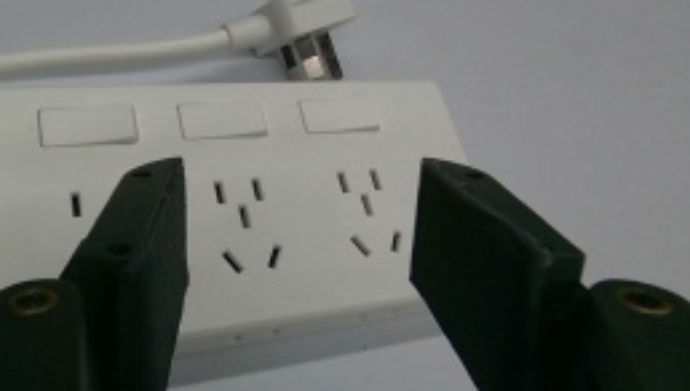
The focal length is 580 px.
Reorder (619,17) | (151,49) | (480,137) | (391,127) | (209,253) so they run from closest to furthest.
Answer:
(209,253)
(151,49)
(391,127)
(480,137)
(619,17)

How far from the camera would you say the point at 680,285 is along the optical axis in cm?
27.6

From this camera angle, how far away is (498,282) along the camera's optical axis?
88mm

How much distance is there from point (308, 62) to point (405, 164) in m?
0.055

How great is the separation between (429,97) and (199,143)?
0.095m

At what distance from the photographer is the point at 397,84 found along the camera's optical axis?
228mm

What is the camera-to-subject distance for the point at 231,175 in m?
0.184

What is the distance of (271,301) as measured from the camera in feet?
0.563

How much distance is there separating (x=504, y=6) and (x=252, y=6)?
13.8 centimetres

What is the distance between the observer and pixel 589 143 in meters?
0.293

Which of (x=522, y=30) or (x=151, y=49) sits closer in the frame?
(x=151, y=49)

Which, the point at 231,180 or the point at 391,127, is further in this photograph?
the point at 391,127

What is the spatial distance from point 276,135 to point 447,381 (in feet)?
0.345

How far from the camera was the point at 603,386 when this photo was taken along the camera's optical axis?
0.238ft

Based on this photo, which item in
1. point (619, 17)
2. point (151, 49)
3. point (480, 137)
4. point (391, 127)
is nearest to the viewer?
point (151, 49)

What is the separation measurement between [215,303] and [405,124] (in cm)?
10.0

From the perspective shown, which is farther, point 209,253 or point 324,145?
point 324,145

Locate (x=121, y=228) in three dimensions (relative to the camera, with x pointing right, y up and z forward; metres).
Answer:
(-0.033, -0.005, 0.082)

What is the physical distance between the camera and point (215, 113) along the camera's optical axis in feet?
0.624

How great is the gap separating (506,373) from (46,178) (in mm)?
135

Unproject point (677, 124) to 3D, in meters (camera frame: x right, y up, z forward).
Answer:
(0.170, 0.037, 0.326)

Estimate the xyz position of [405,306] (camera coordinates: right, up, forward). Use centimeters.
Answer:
(1.9, -3.7, 19.6)

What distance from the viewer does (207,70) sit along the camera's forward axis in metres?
0.226
